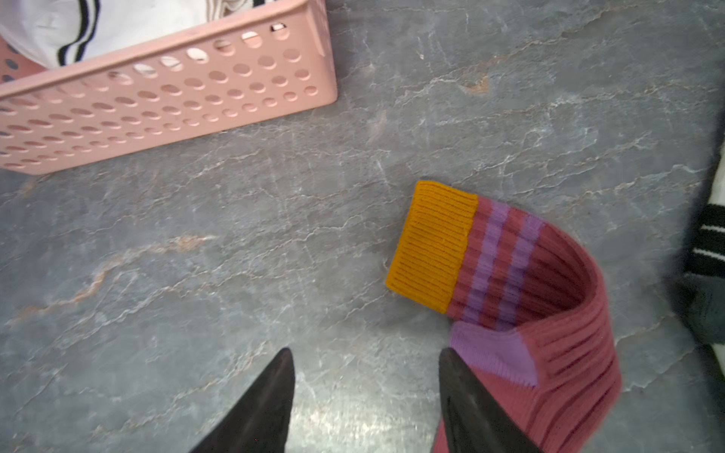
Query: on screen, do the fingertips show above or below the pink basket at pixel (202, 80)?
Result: Below.
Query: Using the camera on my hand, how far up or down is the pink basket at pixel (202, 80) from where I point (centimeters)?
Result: 8.9cm up.
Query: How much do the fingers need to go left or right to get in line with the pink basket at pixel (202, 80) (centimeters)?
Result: 9.4cm to the left.
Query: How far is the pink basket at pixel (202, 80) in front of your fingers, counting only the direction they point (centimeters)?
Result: Approx. 10.0cm.
